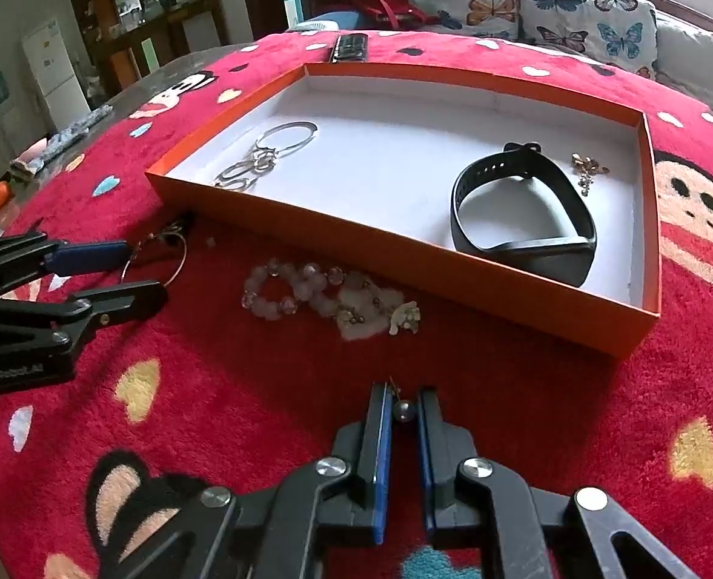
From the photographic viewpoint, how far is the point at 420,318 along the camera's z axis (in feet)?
0.477

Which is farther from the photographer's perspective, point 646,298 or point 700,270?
point 700,270

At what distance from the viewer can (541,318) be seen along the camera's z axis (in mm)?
124

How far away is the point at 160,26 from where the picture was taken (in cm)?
176.6

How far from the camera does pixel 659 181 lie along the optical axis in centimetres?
18.0

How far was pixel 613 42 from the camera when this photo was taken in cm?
95.6

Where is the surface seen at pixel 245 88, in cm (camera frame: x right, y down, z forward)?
(-13.2, -22.7, 36.9)

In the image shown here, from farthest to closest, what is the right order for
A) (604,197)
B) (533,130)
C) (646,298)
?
(533,130)
(604,197)
(646,298)

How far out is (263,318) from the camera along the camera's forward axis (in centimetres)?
15.9

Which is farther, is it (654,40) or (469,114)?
(654,40)

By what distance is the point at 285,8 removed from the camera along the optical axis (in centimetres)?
218.1

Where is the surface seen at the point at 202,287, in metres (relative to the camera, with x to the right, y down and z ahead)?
(-0.078, -0.001, 0.178)

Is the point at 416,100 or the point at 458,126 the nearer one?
the point at 458,126

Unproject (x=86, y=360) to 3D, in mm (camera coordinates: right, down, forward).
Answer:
(-149, 37, 162)

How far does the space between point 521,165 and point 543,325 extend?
3.95 inches

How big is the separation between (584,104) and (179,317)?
285 millimetres

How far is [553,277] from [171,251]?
0.660 ft

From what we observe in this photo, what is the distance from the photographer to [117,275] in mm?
199

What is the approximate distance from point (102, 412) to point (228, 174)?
0.578ft

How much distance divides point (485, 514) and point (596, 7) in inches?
67.39

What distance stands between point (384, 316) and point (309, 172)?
0.120 m

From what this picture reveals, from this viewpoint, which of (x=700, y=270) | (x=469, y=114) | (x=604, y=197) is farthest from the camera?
(x=469, y=114)

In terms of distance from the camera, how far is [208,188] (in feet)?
0.602
